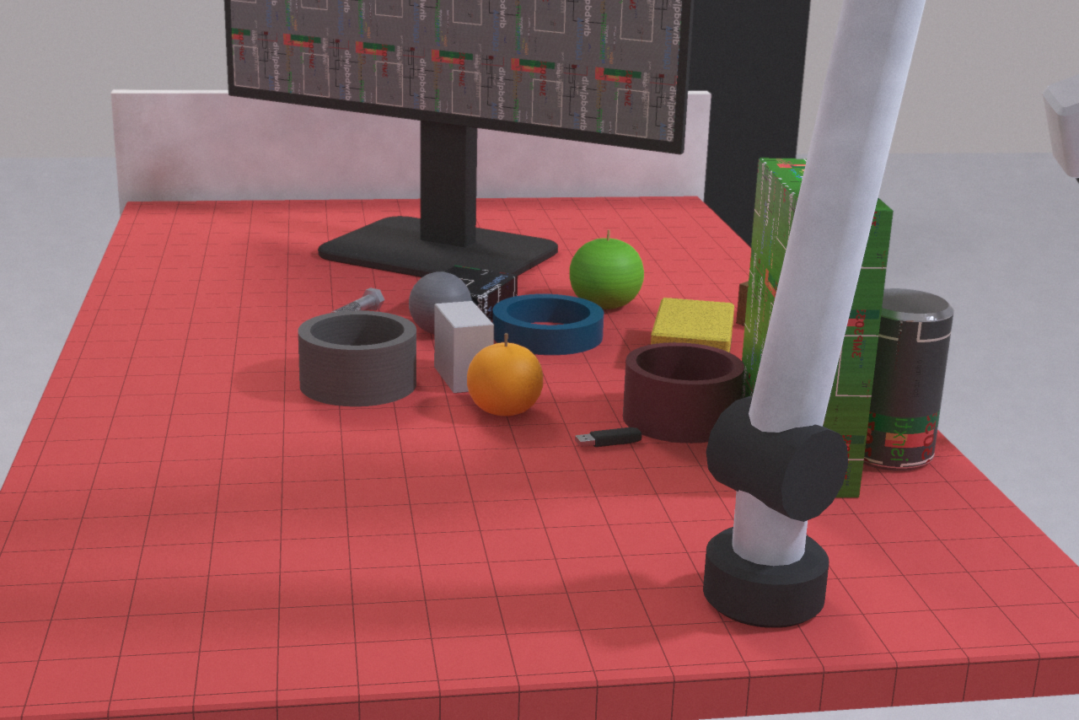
the roll of tape at (357, 364)_width: 0.093 meters
line length the can at (908, 379) to the roll of tape at (357, 364): 0.418 meters
camera range to the can: 1.030 meters
